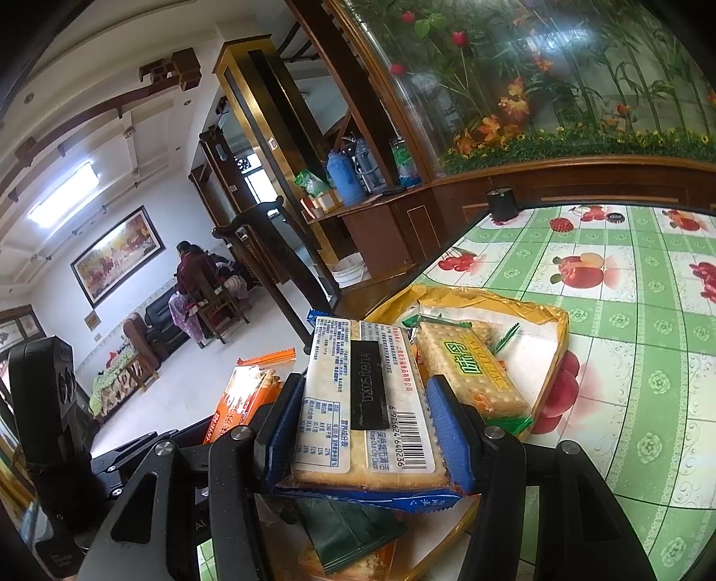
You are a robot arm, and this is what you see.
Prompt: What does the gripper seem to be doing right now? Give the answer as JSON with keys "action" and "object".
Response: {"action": "holding a pack above an open container of packaged snacks, either picking it up or putting it in", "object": "wrapped snack pack"}

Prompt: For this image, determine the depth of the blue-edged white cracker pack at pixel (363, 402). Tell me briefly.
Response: The blue-edged white cracker pack at pixel (363, 402) sits about 10.3 cm away.

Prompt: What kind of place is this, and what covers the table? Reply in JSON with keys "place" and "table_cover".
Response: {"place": "living and dining area of a home", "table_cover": "green and white checked tablecloth with fruit pictures"}

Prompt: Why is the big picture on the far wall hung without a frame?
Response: It does have a frame, a dark one around the whole picture.

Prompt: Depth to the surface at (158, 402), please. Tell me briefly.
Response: 238.5 cm from the camera.

